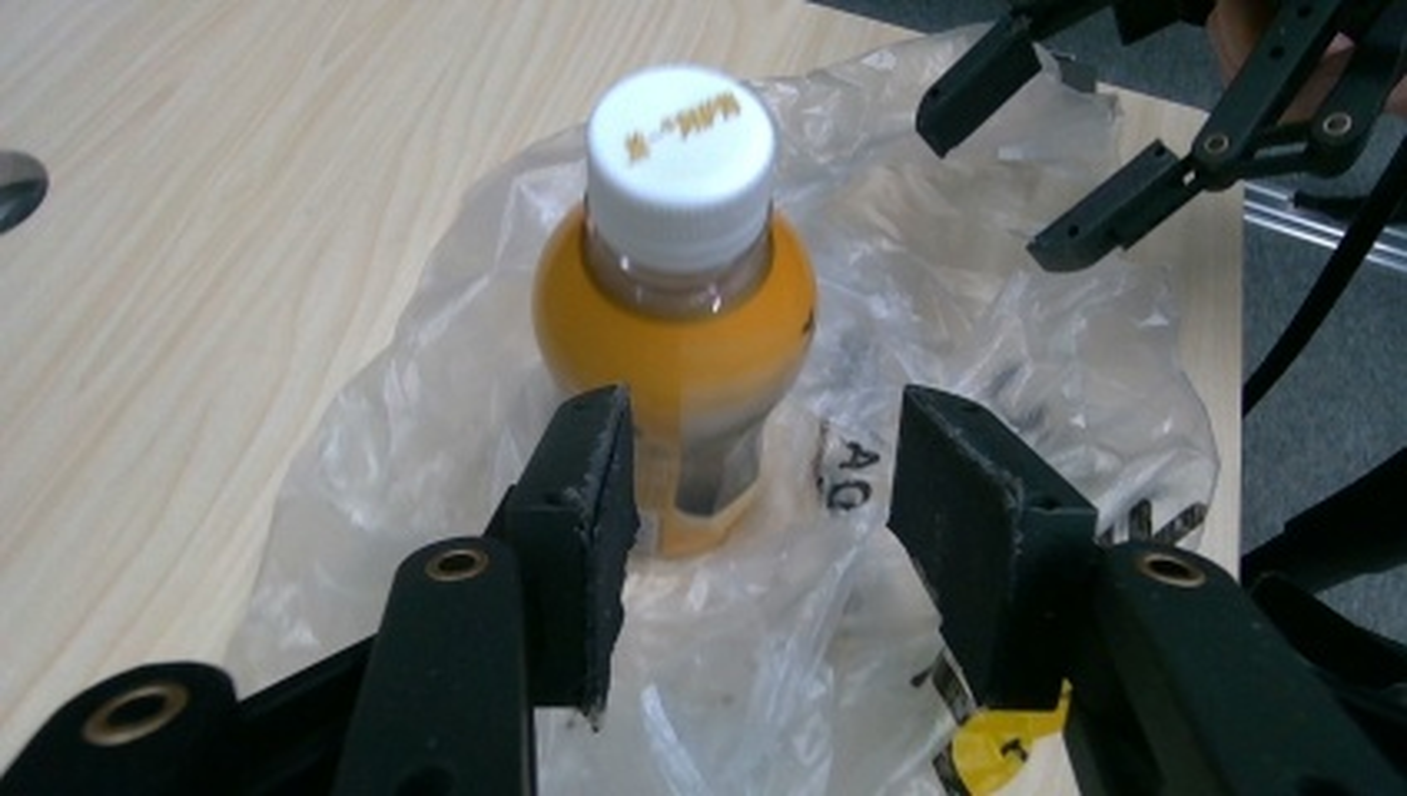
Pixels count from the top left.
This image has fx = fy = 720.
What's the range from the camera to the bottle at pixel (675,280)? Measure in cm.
12.2 centimeters
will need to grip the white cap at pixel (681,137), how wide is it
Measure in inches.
1.1 inches
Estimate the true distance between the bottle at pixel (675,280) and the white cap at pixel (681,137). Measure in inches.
0.9 inches
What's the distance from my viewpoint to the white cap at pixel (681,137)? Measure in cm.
11.0 centimeters
